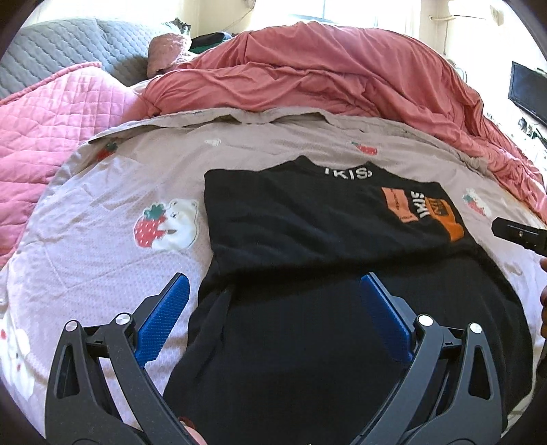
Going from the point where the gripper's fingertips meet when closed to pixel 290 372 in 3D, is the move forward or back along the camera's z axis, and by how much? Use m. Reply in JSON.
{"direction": "back", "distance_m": 0.021}

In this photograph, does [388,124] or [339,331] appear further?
[388,124]

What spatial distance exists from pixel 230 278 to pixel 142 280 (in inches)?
3.69

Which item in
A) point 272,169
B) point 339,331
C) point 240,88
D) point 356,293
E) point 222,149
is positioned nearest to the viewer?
point 339,331

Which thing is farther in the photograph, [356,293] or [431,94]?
[431,94]

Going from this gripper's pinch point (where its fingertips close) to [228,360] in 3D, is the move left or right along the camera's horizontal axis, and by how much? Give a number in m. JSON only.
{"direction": "left", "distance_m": 0.029}

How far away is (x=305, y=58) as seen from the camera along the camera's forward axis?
46.7 cm

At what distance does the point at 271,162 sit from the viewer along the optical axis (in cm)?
33.8

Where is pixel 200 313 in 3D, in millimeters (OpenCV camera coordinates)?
(-53, 69, 137)

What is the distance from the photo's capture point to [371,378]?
102 millimetres

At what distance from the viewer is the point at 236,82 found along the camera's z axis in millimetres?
469

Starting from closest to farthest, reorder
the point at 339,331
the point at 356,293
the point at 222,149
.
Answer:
the point at 339,331 < the point at 356,293 < the point at 222,149

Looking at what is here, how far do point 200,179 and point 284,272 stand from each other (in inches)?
7.91

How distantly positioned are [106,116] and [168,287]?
0.612 metres

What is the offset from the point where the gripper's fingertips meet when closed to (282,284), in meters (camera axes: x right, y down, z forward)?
(0.008, 0.019, 0.034)

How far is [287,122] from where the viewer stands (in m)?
0.481

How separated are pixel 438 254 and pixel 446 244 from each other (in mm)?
22

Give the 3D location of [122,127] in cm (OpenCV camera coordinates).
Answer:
(-33.3, -20.2, 34.8)

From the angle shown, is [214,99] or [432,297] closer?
[432,297]

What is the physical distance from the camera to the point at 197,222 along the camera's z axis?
0.234 m

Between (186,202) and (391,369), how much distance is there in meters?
0.282

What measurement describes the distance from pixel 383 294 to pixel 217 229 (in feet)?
0.529

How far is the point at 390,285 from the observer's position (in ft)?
0.546

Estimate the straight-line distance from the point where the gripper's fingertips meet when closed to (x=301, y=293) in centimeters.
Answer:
4.4

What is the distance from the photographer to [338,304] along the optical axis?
0.497ft

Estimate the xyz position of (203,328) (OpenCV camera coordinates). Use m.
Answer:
(-0.047, 0.075, 0.124)

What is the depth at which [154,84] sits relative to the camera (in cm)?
51.8
